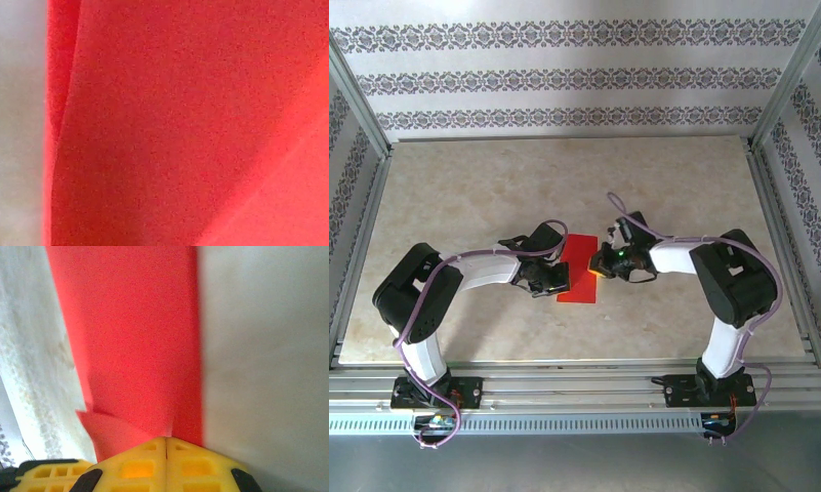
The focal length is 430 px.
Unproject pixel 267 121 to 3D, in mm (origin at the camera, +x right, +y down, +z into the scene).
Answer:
(22, 0, 96)

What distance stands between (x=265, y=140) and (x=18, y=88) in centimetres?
5.6

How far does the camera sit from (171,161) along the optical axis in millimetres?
85

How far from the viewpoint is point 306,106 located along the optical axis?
10.0cm

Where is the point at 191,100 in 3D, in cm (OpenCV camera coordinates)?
(0.5, -0.4, 8.3)

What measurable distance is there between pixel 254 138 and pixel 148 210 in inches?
1.12

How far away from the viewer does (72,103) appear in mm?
70

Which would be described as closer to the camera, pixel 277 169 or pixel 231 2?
pixel 231 2

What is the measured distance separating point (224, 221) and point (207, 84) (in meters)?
0.034

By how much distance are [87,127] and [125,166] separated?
0.012 meters

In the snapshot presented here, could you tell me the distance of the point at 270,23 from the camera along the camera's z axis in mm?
87

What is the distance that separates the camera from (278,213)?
10.9 cm

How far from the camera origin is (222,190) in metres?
0.096

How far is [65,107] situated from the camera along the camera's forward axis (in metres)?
0.070

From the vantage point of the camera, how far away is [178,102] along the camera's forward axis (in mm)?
82

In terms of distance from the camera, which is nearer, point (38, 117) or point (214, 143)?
point (38, 117)

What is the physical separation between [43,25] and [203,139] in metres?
0.039

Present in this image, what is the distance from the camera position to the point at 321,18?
9.3cm

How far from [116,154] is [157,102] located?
0.012m

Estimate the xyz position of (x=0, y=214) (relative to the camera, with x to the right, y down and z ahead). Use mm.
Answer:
(-28, 16, 71)
